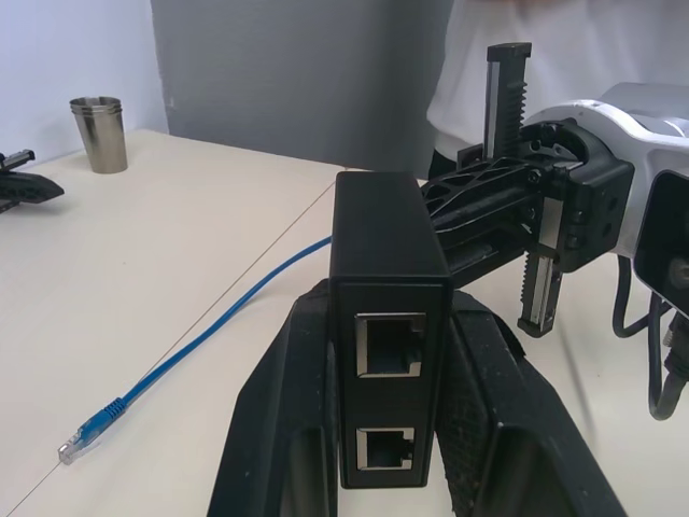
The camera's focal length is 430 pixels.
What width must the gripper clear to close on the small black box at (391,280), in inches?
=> The real-world width of the small black box at (391,280) is close to 0.8 in.
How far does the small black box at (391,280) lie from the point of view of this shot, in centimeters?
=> The z-distance from the camera to the small black box at (391,280) is 7.0 cm.
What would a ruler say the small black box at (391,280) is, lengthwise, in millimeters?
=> The estimated length of the small black box at (391,280) is 72 mm.
